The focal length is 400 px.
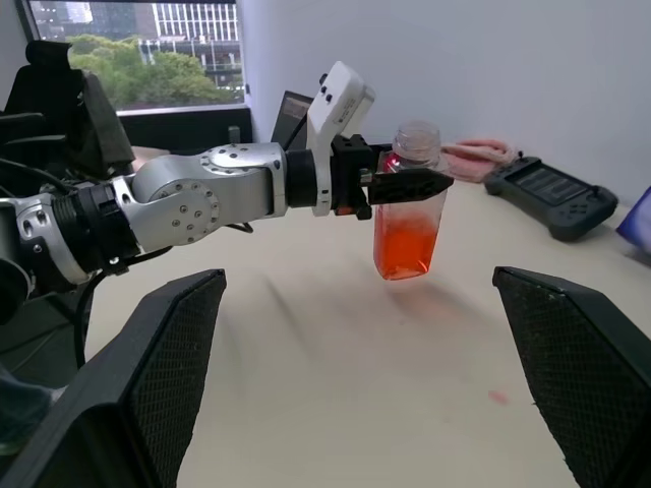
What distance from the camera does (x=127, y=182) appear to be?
29.3cm

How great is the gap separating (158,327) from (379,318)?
34.2 centimetres

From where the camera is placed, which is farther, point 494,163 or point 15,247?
point 494,163

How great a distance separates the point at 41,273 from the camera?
10.82 inches

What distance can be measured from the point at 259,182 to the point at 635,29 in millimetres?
622

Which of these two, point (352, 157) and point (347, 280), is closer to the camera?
point (352, 157)

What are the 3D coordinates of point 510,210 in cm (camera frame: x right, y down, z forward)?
(29.7, -5.3, 62.7)

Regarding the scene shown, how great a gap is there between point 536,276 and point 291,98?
107.4 cm

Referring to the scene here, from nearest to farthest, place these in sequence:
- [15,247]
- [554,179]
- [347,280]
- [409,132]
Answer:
[15,247] < [409,132] < [347,280] < [554,179]

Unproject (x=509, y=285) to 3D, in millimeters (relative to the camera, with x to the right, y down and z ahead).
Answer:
(45, 10, 96)

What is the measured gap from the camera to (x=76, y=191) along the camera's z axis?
0.29 metres

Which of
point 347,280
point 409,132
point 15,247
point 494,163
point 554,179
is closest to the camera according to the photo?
point 15,247

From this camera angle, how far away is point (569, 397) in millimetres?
74

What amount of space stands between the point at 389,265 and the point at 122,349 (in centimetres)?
37.3

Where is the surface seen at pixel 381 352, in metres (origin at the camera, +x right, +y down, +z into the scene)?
(0.054, 0.095, 0.354)

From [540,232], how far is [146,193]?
0.52 metres

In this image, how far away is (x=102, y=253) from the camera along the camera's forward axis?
0.29 metres

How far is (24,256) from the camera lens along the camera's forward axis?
26.7 centimetres

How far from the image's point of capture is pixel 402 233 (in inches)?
15.77

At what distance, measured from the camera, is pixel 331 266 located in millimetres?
476

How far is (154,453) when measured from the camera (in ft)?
0.20

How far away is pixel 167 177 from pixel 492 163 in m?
0.67

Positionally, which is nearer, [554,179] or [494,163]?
[554,179]
